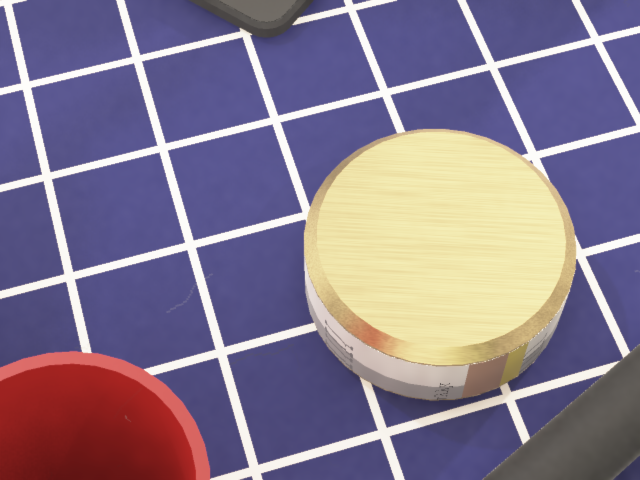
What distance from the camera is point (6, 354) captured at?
1.324 ft

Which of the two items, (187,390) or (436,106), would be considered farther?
(436,106)

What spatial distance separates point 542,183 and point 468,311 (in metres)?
0.052

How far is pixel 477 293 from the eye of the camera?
374mm

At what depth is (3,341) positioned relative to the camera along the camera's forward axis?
40.6 centimetres

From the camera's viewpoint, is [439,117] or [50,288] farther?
[439,117]

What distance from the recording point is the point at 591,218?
1.403 feet

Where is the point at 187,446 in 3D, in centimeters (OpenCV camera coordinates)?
(-2.9, 4.6, 27.5)

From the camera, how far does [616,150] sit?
0.442 meters

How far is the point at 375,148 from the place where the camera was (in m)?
0.401

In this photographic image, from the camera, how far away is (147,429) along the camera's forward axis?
297mm

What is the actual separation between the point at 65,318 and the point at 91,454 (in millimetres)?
99

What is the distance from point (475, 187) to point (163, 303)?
0.110 metres

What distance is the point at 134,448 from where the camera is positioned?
312mm

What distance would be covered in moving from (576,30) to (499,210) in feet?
0.374

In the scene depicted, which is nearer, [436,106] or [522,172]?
[522,172]

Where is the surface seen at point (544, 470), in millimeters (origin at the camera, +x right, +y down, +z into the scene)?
(64, 66, 356)
